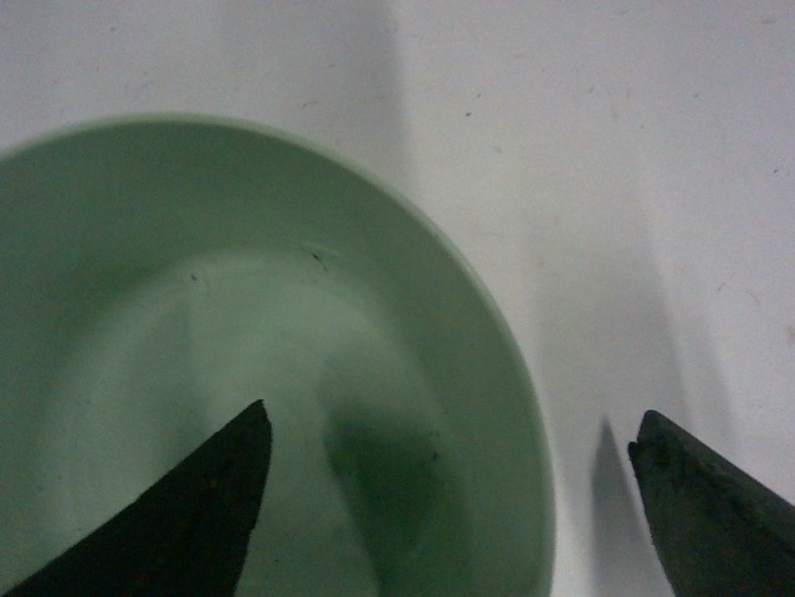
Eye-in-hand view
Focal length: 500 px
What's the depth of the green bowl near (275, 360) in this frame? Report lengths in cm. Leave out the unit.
11.8
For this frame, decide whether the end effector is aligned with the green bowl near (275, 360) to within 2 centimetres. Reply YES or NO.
NO
